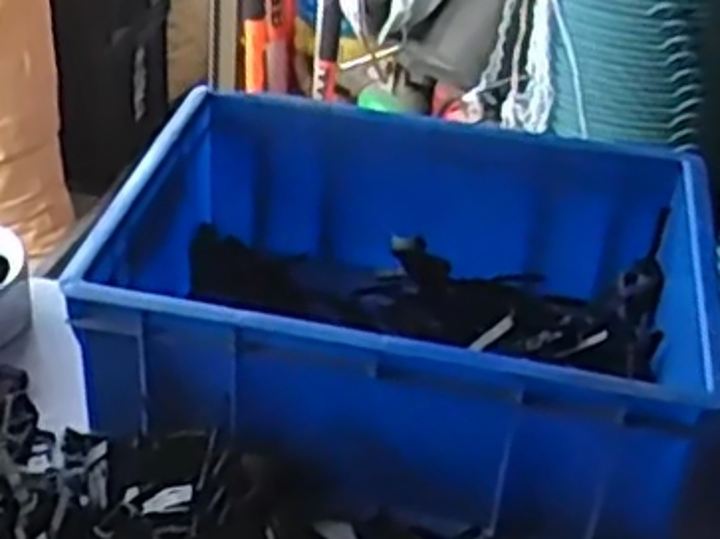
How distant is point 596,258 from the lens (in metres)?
0.82

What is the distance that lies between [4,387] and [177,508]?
0.19m

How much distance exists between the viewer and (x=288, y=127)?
2.657ft

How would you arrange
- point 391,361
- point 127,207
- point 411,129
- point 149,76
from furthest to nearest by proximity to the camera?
point 149,76
point 411,129
point 127,207
point 391,361

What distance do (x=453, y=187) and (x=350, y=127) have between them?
81mm

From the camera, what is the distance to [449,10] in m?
1.90

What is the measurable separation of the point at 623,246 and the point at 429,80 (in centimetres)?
119.8

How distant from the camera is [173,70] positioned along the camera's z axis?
2.56 metres

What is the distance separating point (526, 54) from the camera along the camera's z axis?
5.815 feet

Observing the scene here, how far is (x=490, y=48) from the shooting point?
189.5 cm

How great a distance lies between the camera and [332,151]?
0.81 meters

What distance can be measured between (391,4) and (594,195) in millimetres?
1181

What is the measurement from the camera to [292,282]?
80.1 cm

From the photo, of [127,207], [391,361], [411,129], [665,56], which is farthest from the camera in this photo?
[665,56]

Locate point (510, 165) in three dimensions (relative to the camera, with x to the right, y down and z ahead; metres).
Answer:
(0.100, -0.069, 0.803)

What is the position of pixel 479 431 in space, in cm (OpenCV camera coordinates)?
(6.0, 8.2, 61.6)

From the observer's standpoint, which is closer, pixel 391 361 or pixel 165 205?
pixel 391 361

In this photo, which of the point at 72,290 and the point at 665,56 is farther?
the point at 665,56

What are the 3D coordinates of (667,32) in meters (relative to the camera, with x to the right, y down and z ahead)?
(0.404, -0.313, 1.605)

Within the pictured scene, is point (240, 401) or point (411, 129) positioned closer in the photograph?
point (240, 401)

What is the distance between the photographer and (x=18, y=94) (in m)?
2.01

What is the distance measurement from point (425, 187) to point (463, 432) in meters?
0.24

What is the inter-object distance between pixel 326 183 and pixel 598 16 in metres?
0.93
